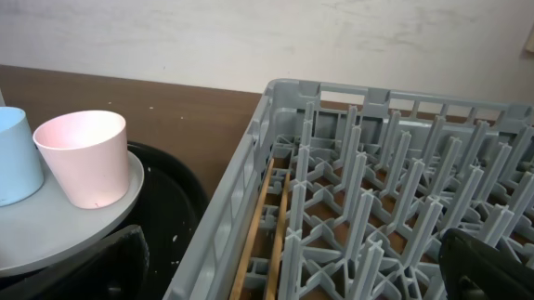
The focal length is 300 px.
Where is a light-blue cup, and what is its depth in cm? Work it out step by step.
Location: (18, 168)
Endpoints: (19, 109), (19, 200)
Apparent size = 200 − 109 = 91 px
Physical size ≈ 9.7 cm
Distance from the camera = focal length × physical size / apparent size = 300 × 9.7 / 91 = 32.0 cm
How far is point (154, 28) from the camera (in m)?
0.60
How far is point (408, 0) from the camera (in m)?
0.52
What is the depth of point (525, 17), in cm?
50.4
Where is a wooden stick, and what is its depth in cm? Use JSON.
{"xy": [242, 267], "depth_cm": 25.3}
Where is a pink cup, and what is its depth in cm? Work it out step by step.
Location: (80, 138)
Endpoints: (78, 112), (84, 208)
Apparent size = √((84 − 78)² + (208 − 112)²) = 96 px
Physical size ≈ 10.1 cm
Distance from the camera = focal length × physical size / apparent size = 300 × 10.1 / 96 = 31.6 cm
